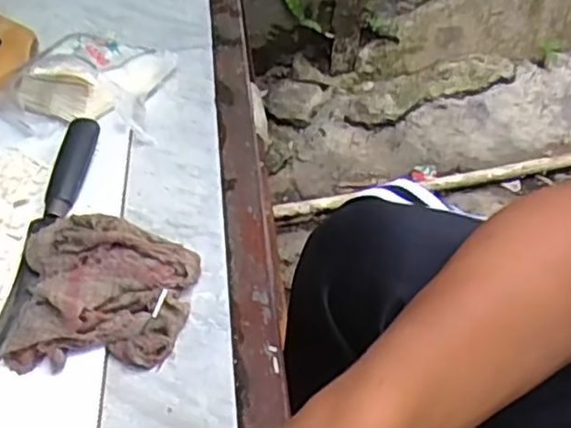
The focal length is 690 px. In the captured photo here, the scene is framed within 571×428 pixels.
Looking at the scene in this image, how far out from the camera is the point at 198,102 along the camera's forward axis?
67.8 centimetres

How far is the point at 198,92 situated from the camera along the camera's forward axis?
0.686 m

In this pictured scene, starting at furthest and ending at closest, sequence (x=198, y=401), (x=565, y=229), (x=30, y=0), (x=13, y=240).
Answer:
(x=30, y=0)
(x=13, y=240)
(x=198, y=401)
(x=565, y=229)

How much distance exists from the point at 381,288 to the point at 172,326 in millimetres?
160

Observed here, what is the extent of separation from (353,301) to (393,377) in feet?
0.555

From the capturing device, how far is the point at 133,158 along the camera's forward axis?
63.8 centimetres

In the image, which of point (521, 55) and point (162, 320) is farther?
point (521, 55)

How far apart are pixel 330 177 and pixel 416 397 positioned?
47.43 inches

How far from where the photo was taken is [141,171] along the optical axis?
624mm

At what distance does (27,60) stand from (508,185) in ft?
3.392

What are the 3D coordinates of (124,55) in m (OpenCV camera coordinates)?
(-0.153, -0.152, 0.675)

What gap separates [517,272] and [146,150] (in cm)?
39.6

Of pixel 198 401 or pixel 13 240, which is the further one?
pixel 13 240

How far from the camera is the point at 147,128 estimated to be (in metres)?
0.652

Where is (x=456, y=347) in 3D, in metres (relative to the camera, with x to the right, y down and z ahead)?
(0.078, 0.061, 0.307)

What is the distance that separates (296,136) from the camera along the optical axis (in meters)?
1.490

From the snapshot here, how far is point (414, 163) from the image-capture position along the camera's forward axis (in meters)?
1.491

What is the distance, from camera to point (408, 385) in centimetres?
27.8

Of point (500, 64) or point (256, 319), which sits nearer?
point (256, 319)

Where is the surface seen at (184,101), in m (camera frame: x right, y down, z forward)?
(-0.098, -0.109, 0.684)

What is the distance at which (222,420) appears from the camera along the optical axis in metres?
0.453

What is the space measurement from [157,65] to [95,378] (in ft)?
1.107

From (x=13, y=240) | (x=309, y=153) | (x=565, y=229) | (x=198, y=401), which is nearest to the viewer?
(x=565, y=229)
